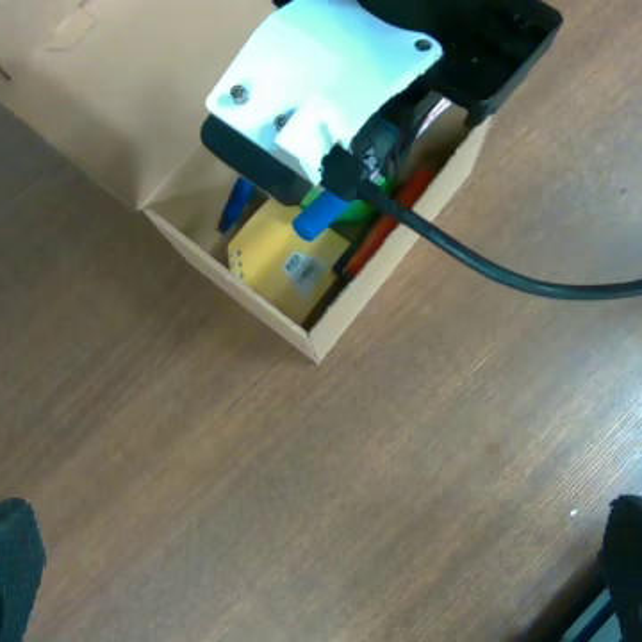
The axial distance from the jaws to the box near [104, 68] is 338 mm.
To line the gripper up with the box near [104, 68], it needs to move 146 mm to the left.
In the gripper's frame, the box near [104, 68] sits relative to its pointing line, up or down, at 55 mm up.
